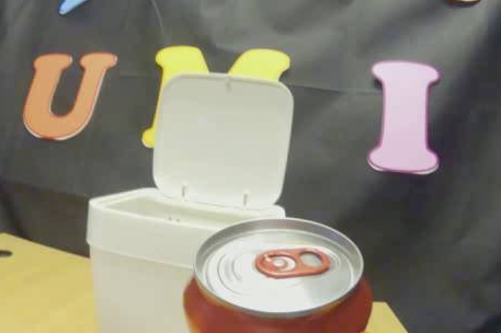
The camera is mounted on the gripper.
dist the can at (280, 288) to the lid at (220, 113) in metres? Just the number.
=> 0.415
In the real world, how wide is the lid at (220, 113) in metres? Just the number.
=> 0.193
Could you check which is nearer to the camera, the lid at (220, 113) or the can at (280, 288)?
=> can
